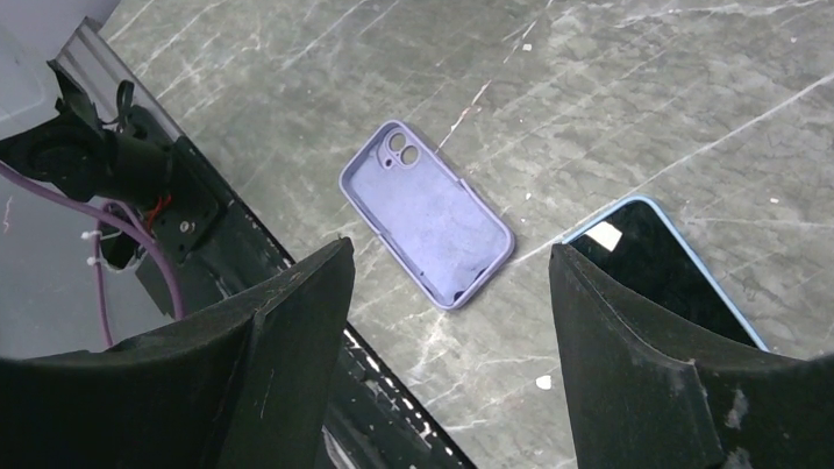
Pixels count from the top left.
**Question:** Distance from the lilac case at (447, 239) to the phone at (632, 242)?
[A] 132 mm
[B] 80 mm
[C] 220 mm
[D] 48 mm
**Answer:** A

**Question:** From the camera's point of view, which is nearer: the phone at (632, 242) or the lilac case?
[A] the phone
[B] the lilac case
**Answer:** A

**Question:** Looking at the lilac case, how wide is it?
[A] 78 mm
[B] 144 mm
**Answer:** A

